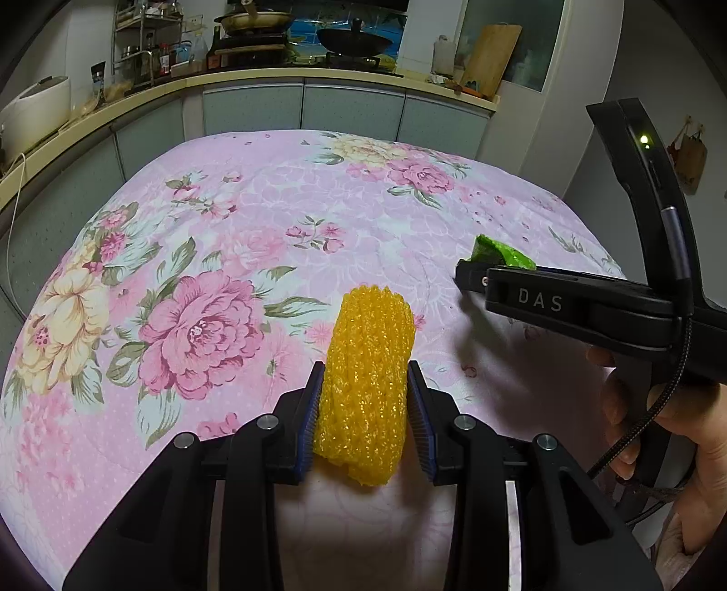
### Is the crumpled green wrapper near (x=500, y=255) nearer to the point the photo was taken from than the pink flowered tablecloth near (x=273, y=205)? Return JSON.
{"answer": true}

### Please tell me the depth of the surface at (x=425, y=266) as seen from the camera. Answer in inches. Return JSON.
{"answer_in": 7.5}

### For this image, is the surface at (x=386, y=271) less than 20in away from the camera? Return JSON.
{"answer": true}

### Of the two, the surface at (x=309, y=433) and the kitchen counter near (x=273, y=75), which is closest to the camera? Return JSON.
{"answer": "surface at (x=309, y=433)"}

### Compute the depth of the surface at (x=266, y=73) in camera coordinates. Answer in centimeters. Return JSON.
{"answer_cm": 65.4}

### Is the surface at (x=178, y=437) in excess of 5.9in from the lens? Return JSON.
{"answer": false}

